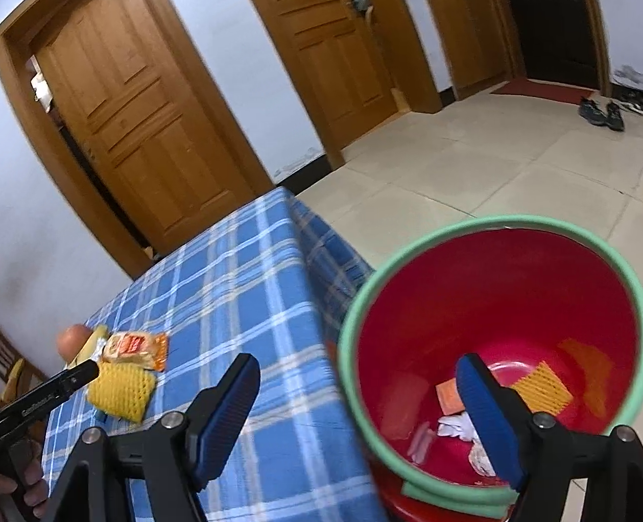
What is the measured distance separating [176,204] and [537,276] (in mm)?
1978

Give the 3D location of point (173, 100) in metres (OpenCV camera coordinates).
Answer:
(-0.865, -0.910, 1.475)

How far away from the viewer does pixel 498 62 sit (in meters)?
1.95

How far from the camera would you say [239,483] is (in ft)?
0.55

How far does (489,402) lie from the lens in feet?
0.24

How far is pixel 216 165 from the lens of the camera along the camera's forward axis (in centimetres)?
175.3

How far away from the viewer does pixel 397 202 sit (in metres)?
1.34

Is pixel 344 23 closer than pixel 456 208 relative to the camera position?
No

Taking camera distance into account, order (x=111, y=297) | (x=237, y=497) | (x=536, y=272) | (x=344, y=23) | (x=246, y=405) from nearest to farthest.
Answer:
(x=246, y=405) < (x=237, y=497) < (x=536, y=272) < (x=111, y=297) < (x=344, y=23)

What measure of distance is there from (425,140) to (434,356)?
1644 millimetres

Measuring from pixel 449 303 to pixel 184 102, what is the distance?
5.817 feet

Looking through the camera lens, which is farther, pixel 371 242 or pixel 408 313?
pixel 371 242

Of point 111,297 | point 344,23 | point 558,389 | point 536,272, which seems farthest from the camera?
point 344,23

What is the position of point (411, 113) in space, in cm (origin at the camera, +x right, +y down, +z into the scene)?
(66.2, -113.9, 213.5)

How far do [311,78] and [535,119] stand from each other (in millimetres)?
1420

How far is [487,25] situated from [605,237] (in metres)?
2.15

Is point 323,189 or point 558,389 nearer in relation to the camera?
point 558,389

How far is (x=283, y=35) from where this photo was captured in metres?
1.37

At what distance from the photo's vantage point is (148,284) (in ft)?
1.51

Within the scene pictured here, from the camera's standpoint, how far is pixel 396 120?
84.03 inches

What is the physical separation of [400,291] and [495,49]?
2754 millimetres

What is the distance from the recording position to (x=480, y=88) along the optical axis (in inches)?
79.82

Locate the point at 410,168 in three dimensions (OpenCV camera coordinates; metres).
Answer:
(0.446, -0.478, 1.511)
